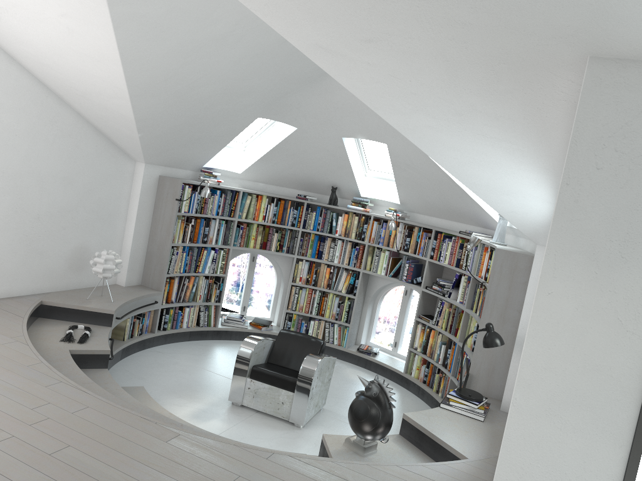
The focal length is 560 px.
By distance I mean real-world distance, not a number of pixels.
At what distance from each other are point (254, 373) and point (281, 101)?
9.40ft

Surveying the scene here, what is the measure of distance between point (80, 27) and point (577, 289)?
3.63 meters

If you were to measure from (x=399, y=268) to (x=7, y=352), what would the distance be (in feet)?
15.3

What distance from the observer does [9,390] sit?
138 inches

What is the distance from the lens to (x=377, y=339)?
2845cm

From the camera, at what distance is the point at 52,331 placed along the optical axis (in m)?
5.16

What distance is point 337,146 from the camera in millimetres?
6875

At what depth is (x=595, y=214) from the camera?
2525mm

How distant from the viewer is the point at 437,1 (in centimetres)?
256

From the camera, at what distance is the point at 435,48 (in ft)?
9.38

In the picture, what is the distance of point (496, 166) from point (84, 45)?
3147 mm

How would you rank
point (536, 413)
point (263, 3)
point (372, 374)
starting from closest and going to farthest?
1. point (536, 413)
2. point (263, 3)
3. point (372, 374)

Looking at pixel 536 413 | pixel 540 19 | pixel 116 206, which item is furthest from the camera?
pixel 116 206

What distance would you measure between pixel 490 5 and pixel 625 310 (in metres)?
1.49

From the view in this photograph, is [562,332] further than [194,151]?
No

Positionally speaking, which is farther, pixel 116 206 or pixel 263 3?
pixel 116 206

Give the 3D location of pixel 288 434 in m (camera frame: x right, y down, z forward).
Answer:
(-0.30, 1.95, 5.14)

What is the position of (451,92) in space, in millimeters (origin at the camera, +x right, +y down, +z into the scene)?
(739, -748, 3158)

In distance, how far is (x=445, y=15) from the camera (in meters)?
2.62

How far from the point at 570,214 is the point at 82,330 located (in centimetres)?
454

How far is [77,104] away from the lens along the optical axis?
5.41m

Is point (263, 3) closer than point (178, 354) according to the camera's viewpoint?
Yes

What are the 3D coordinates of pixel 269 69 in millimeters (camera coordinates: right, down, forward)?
(-483, -1447, 5195)
